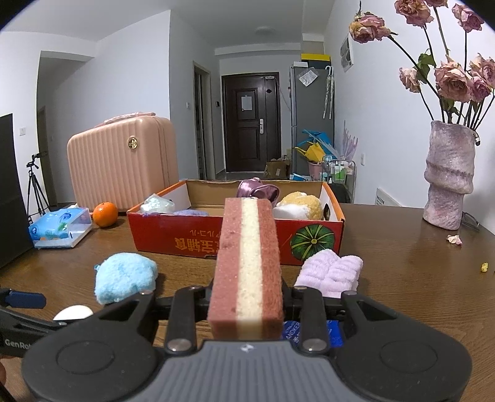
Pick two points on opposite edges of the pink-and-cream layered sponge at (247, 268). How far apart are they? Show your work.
True size ≈ 2.9 cm
Edge pixels: (215, 269), (280, 268)
Apparent size = √((280 - 215)² + (269 - 268)²) = 65 px
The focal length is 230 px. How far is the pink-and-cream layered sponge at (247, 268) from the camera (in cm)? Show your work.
Distance from the camera = focal length × true size / apparent size = 230 × 2.9 / 65 = 10.3 cm
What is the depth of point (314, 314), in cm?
7.5
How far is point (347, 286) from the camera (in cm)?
19.7
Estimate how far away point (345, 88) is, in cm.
189.8
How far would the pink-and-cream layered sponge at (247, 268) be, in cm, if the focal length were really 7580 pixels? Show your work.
Distance from the camera = focal length × true size / apparent size = 7580 × 2.9 / 65 = 338.2 cm
